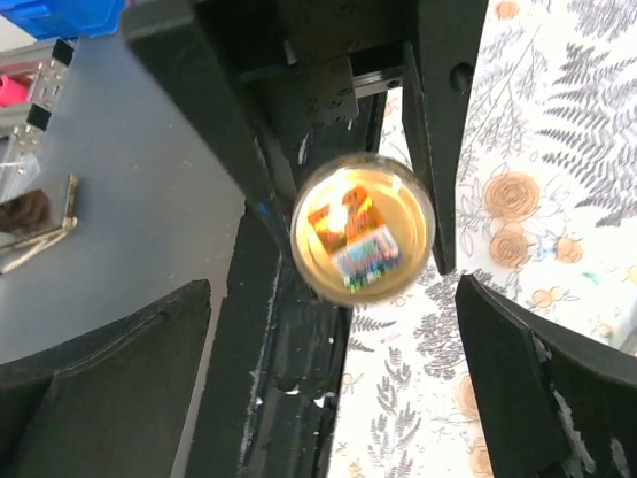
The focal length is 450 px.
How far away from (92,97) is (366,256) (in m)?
0.627

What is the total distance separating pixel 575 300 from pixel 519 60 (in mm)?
201

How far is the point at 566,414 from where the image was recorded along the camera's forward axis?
78mm

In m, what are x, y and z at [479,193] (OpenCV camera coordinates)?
(0.126, -0.035, 0.347)

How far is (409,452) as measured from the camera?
317 millimetres

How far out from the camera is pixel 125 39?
0.386 ft

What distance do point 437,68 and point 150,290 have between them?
1.344 feet

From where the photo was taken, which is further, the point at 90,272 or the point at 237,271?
the point at 90,272

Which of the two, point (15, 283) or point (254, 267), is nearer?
point (254, 267)

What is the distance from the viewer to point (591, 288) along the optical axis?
295 millimetres

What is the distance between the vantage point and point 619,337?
28.0cm

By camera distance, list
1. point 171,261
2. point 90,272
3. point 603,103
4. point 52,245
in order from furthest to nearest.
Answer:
point 52,245, point 90,272, point 171,261, point 603,103

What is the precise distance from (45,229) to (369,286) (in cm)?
55.9

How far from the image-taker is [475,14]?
12.5 cm

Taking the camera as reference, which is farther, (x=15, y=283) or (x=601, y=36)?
(x=15, y=283)

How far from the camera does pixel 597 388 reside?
0.224ft

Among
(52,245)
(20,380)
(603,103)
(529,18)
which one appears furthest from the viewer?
(52,245)

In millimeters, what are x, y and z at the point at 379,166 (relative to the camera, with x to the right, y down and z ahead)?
(17, -20, 125)

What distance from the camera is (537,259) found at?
0.315m

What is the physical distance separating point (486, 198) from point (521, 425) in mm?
270

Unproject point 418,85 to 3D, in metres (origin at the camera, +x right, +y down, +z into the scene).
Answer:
(0.033, -0.050, 0.146)

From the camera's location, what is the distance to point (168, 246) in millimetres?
480

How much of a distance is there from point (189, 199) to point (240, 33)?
351mm
